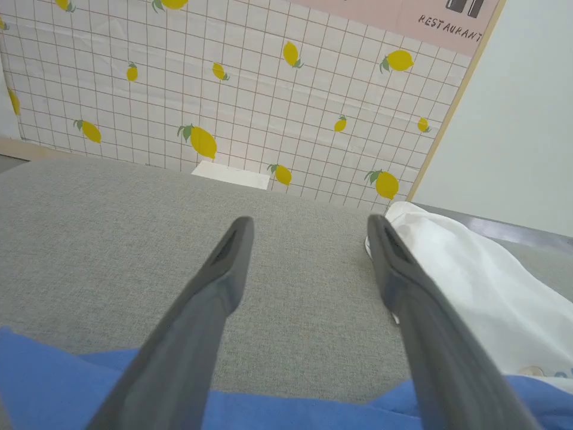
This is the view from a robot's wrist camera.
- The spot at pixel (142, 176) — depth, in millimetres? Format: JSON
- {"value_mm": 390}
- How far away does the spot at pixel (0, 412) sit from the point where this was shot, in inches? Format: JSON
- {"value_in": 6.0}
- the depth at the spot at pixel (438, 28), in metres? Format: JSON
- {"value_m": 0.701}
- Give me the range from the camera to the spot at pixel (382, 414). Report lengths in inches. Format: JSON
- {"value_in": 7.0}
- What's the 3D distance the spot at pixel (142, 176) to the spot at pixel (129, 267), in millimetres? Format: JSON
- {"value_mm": 177}
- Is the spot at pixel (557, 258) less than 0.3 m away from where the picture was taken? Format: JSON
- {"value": false}
